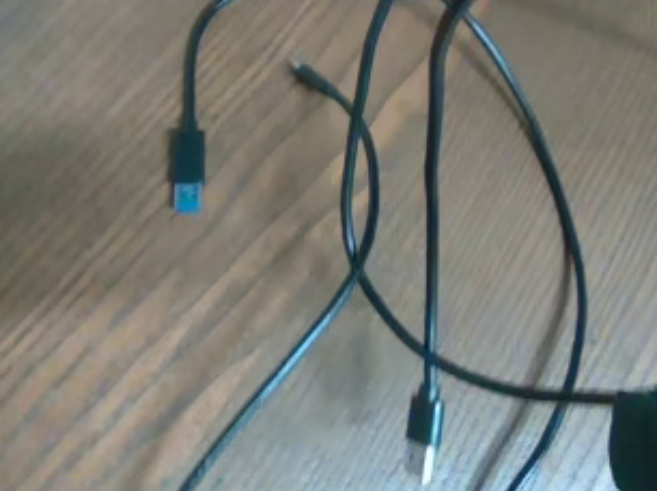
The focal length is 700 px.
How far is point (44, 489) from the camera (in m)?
0.281
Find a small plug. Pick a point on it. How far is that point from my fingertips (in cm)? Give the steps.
Where the fingertips would meet: at (293, 425), depth ≈ 9.5 cm
Small plug: at (427, 405), depth ≈ 31.6 cm
Ahead = object depth − fingertip depth = 31.6 − 9.5 = 22.1 cm
Right of the fingertips ≈ 5.8 cm
Down from the fingertips ≈ 6.9 cm
Straight-line distance = √(ahead² + right² + down²) = √(22.1² + 5.8² + 6.9²) = 23.9 cm
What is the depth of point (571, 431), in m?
0.322
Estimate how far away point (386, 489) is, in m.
0.301
